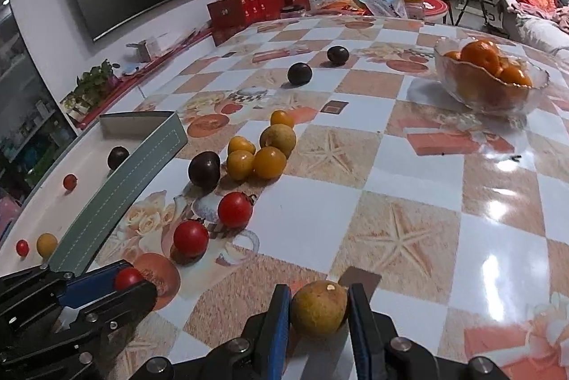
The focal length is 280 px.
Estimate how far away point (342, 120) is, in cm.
22.8
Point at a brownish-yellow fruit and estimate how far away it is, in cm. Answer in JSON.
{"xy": [320, 309], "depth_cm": 10.4}
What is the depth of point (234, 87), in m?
0.309
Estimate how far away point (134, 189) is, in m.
0.204
